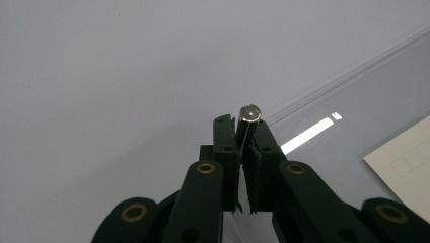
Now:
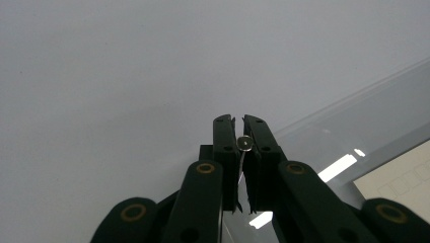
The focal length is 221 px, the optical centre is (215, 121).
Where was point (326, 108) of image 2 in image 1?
[319, 87]
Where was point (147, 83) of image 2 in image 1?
[139, 83]
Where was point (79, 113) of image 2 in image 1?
[76, 114]
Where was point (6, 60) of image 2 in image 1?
[18, 78]
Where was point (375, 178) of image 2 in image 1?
[390, 150]
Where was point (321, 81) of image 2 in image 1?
[311, 64]
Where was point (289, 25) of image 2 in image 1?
[272, 22]
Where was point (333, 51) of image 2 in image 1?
[318, 37]
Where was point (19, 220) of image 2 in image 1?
[11, 217]
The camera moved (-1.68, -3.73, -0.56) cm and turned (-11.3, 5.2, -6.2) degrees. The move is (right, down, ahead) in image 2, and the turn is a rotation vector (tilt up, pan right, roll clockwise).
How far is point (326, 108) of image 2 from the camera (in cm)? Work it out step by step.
Match in image 1: (319, 87)
Lens distortion: small
Corrected for the turn = (319, 87) rotated by (11.3, -5.2, 6.2) degrees = (305, 53)
Disparity in y = 53 - 108 = -55 px
Pixels from centre = 53 - 121 = -68 px
Depth = (focal length × move down - pixels from centre × move ahead) / disparity = (221 × (-3.73) - (-68) × (-0.56)) / (-55) = (-824.33 - 38.08) / (-55) = -862.41 / (-55) = 15.7 cm
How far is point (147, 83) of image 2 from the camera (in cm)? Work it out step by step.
Match in image 1: (139, 83)
Lens distortion: small
Corrected for the turn = (139, 83) rotated by (11.3, -5.2, 6.2) degrees = (118, 23)
Disparity in y = 23 - 83 = -60 px
Pixels from centre = 23 - 121 = -98 px
Depth = (focal length × move down - pixels from centre × move ahead) / disparity = (221 × (-3.73) - (-98) × (-0.56)) / (-60) = (-824.33 - 54.88) / (-60) = -879.21 / (-60) = 14.7 cm
